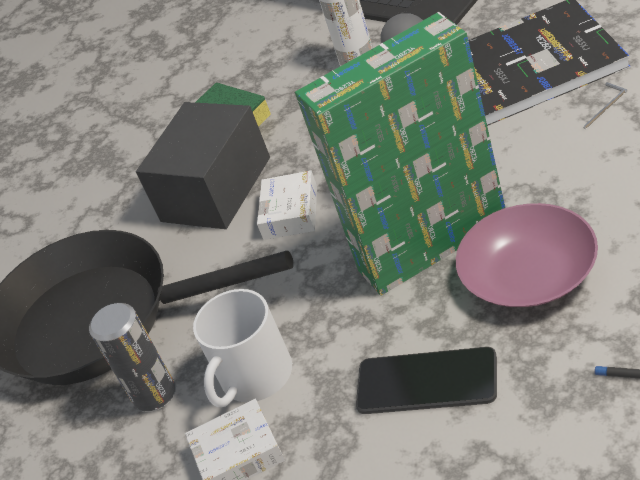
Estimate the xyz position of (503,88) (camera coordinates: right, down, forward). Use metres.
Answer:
(0.241, -0.199, 1.552)

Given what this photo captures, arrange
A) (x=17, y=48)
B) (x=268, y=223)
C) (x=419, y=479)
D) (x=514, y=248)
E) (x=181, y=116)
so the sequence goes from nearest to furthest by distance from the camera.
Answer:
(x=419, y=479), (x=514, y=248), (x=268, y=223), (x=181, y=116), (x=17, y=48)

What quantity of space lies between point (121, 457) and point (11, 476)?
0.433 ft

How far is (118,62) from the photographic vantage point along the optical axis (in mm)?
1889

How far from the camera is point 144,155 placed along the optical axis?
1.69m

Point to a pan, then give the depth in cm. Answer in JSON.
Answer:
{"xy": [83, 285], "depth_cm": 152.1}

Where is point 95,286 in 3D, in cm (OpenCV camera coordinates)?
(-28.7, 5.9, 151.3)

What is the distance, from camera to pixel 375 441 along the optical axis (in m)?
1.23

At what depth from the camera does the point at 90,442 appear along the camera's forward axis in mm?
1333

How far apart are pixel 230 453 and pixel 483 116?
454 mm

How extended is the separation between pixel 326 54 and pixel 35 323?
0.59 meters

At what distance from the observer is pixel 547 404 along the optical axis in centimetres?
120.3

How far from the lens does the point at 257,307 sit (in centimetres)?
131.5

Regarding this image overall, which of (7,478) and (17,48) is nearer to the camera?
(7,478)

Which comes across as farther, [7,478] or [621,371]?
[7,478]

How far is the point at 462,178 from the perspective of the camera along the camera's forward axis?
1.33 meters

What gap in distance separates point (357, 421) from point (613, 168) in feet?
1.48

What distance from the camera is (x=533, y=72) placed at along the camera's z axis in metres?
1.56
